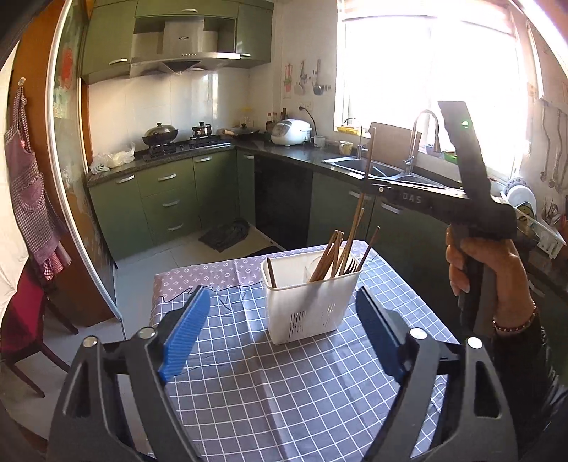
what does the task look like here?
Handling utensils at a white holder
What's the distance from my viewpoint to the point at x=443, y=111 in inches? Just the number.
4.7
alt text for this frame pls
Wrist-camera view of a kitchen with dark green cabinets and a checked tablecloth in the foreground.
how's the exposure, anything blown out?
Yes, the window at the upper right is blown out to white, while the rest of the kitchen is readable.
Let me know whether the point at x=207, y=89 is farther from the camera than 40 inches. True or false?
true
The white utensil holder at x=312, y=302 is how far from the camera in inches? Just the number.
12.1
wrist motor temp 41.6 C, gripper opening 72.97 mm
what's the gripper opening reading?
The gripper opening reads 72.97 mm.
